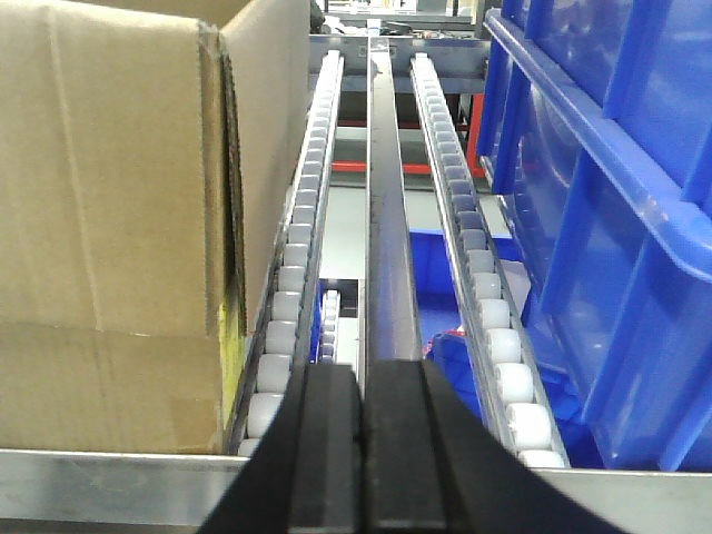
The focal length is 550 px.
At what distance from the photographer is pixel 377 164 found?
0.610m

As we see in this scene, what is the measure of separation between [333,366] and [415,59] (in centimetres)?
90.2

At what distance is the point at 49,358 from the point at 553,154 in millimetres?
384

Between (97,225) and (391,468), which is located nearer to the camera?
(391,468)

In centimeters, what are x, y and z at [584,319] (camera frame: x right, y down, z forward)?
(15.9, 4.9, 38.3)

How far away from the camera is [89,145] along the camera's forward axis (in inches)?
7.72

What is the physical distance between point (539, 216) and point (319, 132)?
1.054ft

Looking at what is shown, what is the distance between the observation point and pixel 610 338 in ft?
1.099

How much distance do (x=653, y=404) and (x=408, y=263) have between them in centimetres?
22.2

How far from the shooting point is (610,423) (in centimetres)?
32.9

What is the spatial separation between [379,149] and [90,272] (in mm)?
455

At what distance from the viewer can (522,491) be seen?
69 mm

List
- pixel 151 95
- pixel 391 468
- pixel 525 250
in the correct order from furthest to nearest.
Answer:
1. pixel 525 250
2. pixel 151 95
3. pixel 391 468

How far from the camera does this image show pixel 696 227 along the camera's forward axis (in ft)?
0.739

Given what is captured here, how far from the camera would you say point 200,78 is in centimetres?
18.9

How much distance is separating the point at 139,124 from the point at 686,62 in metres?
0.251

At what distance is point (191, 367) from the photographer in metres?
0.255

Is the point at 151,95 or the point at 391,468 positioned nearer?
the point at 391,468

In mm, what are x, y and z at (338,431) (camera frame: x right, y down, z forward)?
(-3, 29, 87)

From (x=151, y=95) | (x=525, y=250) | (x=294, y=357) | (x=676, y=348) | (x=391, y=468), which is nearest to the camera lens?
(x=391, y=468)

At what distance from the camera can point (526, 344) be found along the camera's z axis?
0.379 metres

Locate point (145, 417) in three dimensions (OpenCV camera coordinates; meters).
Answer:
(-0.104, 0.084, 0.274)

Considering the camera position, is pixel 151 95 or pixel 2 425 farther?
pixel 2 425
